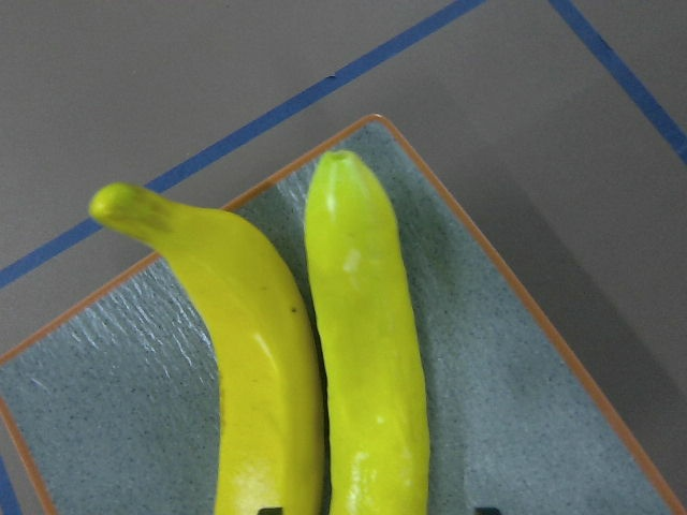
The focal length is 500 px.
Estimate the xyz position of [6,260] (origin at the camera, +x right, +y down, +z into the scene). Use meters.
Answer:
(-0.202, 0.000, 0.297)

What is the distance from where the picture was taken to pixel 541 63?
283 mm

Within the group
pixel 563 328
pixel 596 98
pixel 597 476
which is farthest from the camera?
pixel 596 98

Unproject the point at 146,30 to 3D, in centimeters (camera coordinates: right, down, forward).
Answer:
(-12.5, -14.6, 31.7)

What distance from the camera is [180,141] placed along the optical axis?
299 mm

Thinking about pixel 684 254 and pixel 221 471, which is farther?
pixel 684 254

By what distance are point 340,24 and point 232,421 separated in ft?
0.773

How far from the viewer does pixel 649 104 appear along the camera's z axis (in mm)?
271

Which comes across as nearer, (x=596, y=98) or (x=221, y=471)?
(x=221, y=471)

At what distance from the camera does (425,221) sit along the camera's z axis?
0.706 feet

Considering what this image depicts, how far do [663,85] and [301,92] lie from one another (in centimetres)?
20.3

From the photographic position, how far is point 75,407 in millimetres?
215

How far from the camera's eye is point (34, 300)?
29.1 cm

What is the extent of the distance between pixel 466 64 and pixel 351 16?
0.250 ft

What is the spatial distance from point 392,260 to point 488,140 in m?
0.128

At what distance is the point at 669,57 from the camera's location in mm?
275

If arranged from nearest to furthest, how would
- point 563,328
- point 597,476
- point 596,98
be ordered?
point 597,476
point 563,328
point 596,98

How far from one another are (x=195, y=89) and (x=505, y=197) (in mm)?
194

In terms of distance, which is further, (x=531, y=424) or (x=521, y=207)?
(x=521, y=207)

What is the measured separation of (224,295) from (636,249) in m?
0.208

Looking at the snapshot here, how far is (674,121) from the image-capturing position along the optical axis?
0.878 feet

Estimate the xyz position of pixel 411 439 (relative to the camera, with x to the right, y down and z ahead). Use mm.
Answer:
(25, 65, 181)

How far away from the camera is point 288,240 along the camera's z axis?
0.221 meters
